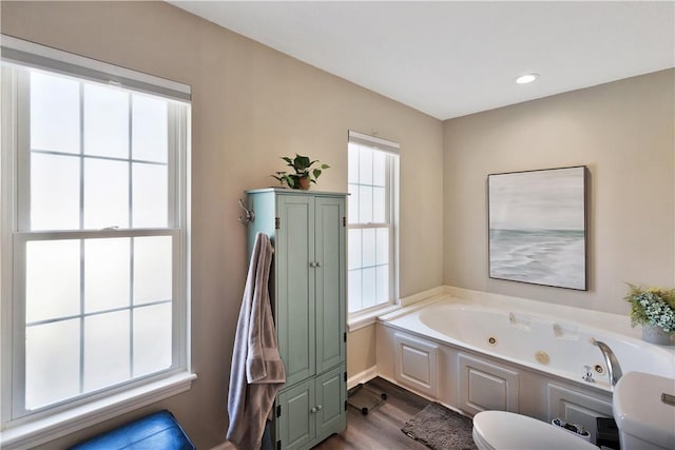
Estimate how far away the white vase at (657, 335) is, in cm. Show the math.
Opposite edges: (641, 332), (672, 338)
Real size ≈ 21.8 cm
Size in the image = √((672 − 641)² + (338 − 332)²) = 32 px
Focal length ≈ 300 px
Distance = focal length × real size / size in the image = 300 × 21.8 / 32 = 204.4 cm
